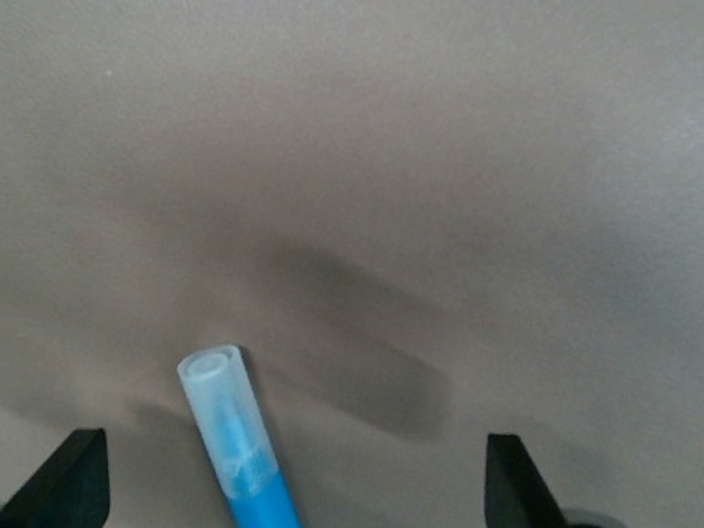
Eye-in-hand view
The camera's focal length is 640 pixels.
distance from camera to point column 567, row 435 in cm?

About 16.7 centimeters.

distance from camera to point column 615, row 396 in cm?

About 16.3 centimeters.

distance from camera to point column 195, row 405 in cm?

About 16.1 centimeters.

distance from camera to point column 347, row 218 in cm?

About 14.7 centimeters.

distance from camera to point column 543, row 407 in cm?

About 16.4 centimeters.

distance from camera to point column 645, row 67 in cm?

About 13.4 centimeters.

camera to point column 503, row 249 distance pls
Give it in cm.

About 14.9 centimeters.

